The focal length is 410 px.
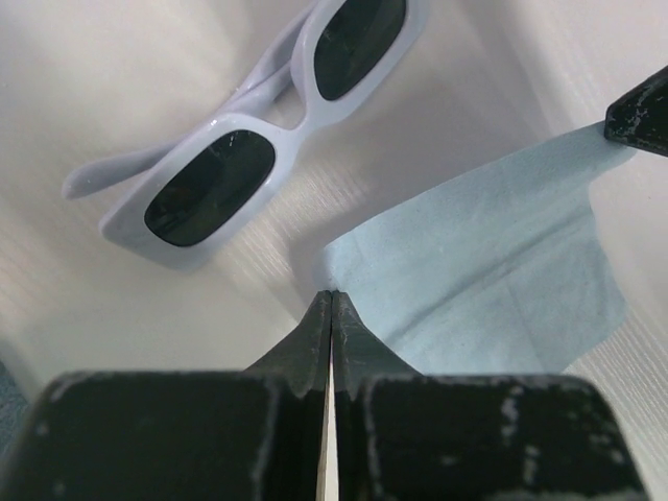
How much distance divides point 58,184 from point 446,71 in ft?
0.518

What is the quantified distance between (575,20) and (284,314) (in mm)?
182

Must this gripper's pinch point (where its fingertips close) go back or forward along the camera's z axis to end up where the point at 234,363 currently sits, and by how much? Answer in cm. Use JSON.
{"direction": "forward", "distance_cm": 1.9}

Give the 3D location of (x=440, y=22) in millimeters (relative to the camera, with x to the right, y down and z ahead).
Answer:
(43, -96, 168)

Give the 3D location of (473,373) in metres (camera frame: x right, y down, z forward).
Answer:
(0.065, 0.057, 0.194)

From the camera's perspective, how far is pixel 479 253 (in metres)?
0.179

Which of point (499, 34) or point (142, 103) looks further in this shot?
point (499, 34)

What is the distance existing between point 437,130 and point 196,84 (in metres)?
0.099

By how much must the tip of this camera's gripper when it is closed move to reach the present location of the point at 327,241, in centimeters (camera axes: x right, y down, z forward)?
(-0.2, -2.3, 2.0)

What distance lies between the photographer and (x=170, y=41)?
0.487 feet

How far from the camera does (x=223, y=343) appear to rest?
167mm

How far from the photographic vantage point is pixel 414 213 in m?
0.156

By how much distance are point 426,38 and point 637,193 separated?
12.9 cm

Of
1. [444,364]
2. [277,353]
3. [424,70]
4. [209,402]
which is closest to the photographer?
[209,402]

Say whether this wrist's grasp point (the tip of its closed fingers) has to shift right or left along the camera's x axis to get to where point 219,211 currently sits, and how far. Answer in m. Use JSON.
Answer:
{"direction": "left", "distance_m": 0.041}

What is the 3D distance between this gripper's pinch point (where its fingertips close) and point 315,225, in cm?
3.5

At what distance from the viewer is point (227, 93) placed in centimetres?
15.5

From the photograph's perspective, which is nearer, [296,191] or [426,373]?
[296,191]

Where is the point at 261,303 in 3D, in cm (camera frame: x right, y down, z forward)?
(-3.1, 2.0, 16.8)

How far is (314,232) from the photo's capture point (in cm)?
16.8

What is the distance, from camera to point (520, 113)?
7.09 inches

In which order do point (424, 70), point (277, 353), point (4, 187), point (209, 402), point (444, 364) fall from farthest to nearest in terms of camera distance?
point (444, 364)
point (424, 70)
point (4, 187)
point (277, 353)
point (209, 402)

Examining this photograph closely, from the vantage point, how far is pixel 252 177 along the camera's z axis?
14.6cm

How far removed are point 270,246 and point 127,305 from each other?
0.195ft

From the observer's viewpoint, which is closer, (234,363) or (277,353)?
(277,353)

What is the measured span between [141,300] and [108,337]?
0.064ft

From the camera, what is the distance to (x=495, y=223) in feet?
0.566
